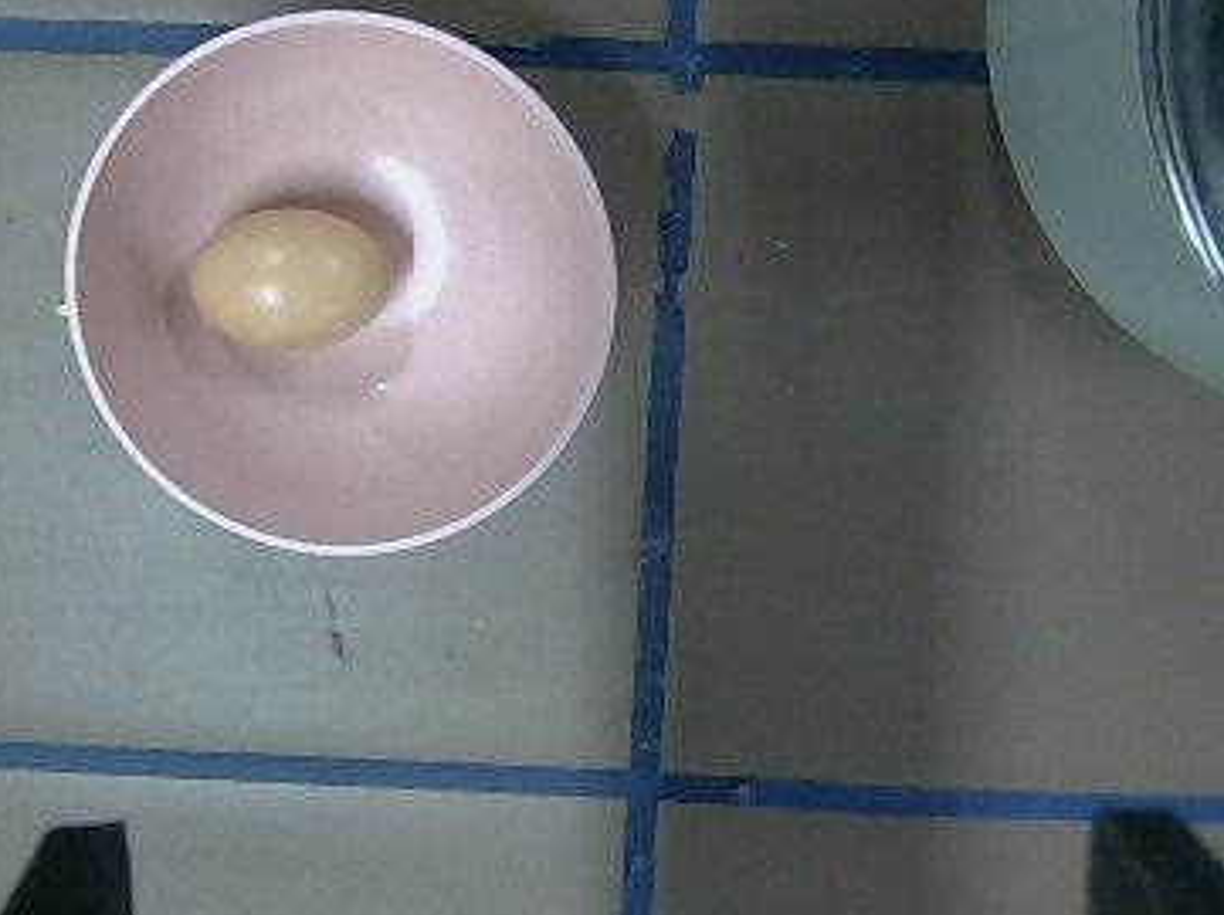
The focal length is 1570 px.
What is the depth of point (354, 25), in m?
0.42
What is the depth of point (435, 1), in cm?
47.6
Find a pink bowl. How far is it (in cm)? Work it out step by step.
Position in the image: (381, 442)
Edge pixels: (69, 281), (615, 281)
Span in the image = 615 - 69 = 546 px
Real span ~ 14.8 cm
Distance = focal length * real span / span in the image = 1570 * 14.8 / 546 = 42.6 cm
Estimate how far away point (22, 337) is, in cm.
49.8
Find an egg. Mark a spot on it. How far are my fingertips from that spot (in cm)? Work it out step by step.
Where the fingertips would meet: pixel (598, 859), depth ~ 16.0 cm
Egg: pixel (289, 276), depth ~ 45.4 cm
Ahead = object depth - fingertip depth = 45.4 - 16.0 = 29.4 cm
Right of the fingertips ~ -6.8 cm
Down from the fingertips ~ -6.2 cm
Straight-line distance = sqrt(ahead**2 + right**2 + down**2) = sqrt(29.4**2 + (-6.8)**2 + (-6.2)**2) = 30.8 cm
